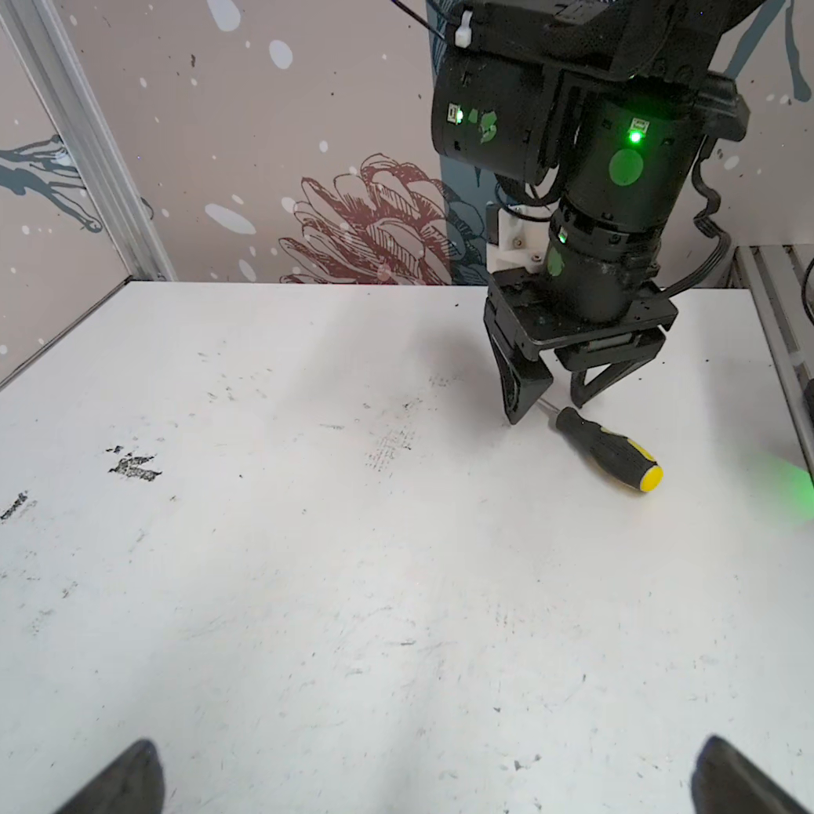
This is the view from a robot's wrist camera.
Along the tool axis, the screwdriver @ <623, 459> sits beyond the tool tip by 0.240m.
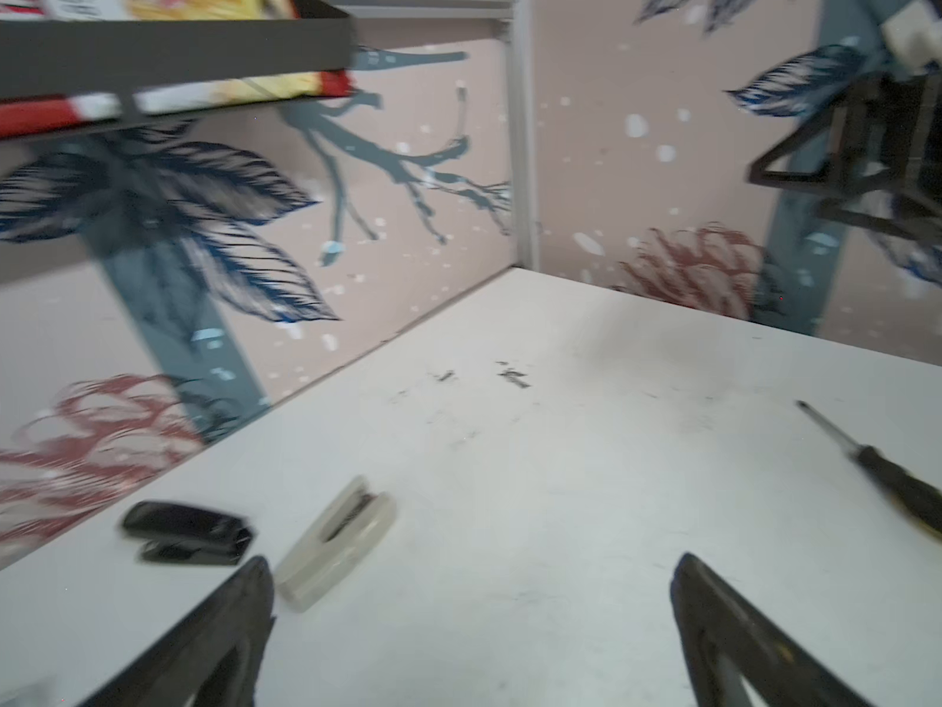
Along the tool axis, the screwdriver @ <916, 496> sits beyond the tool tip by 0.158m.
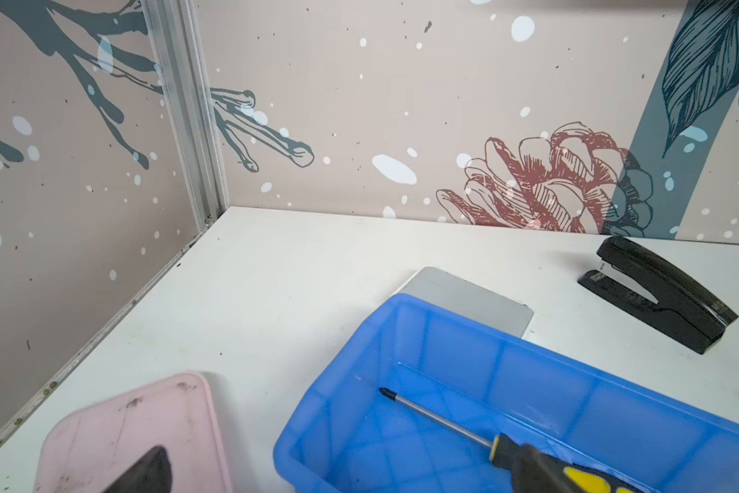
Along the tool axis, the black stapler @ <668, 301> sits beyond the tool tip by 0.175m.
